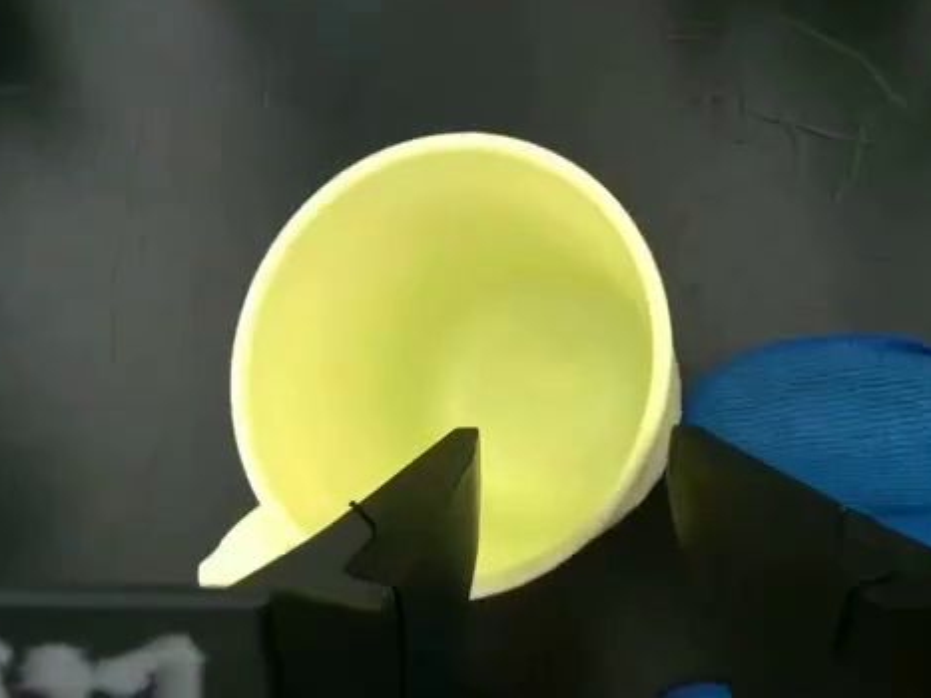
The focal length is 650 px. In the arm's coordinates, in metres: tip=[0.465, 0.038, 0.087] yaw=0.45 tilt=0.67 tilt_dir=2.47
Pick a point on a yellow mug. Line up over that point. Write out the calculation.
Yellow mug: pixel (449, 359)
Going straight down, the gripper lands at: (645, 472)
Gap right in the image ≈ -0.046 m
Gap up in the image ≈ 0.029 m
Image right, in the arm's axes = (cos(yaw), sin(yaw)) = (cos(0.45), sin(0.45)) = (0.900, 0.435)
Image up, in the arm's axes = (-sin(yaw), cos(yaw)) = (-0.435, 0.900)
Move = gap right × image right + gap up × image up = -0.046 × (0.900, 0.435) + 0.029 × (-0.435, 0.900) = (-0.054, 0.006) m
New position = tip + move = (0.465, 0.038) + (-0.054, 0.006) = (0.411, 0.044) m
Distance to move = √((-0.054)² + 0.006²) = 0.054 m
Lined up before moving (within 0.02 m)? 0.054 ≥ 0.02, so no
